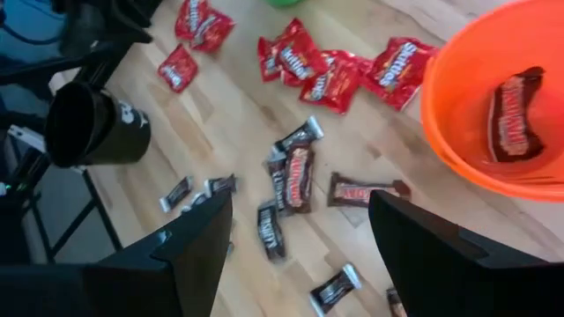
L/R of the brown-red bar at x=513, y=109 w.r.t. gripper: right
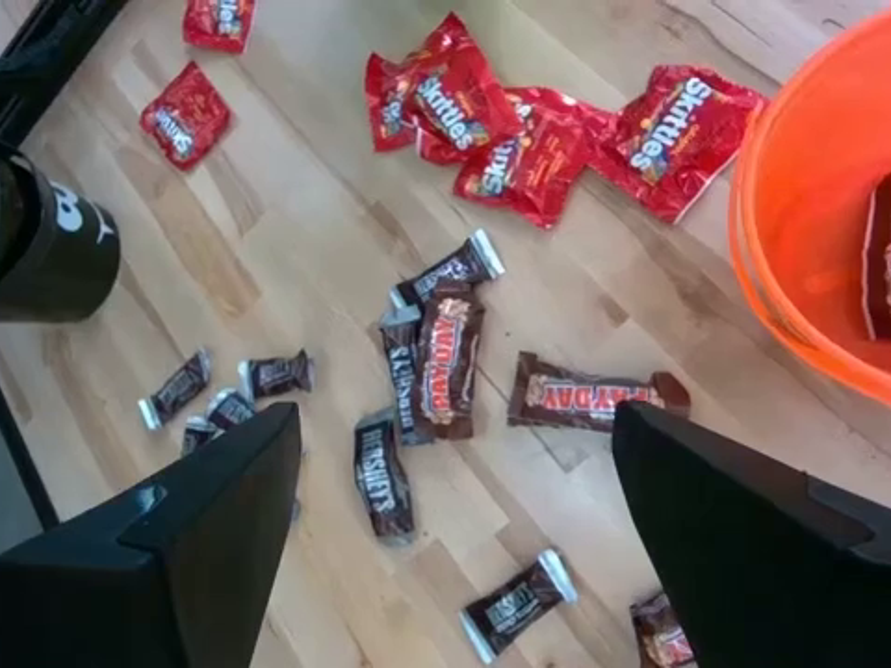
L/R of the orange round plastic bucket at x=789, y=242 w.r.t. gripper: right
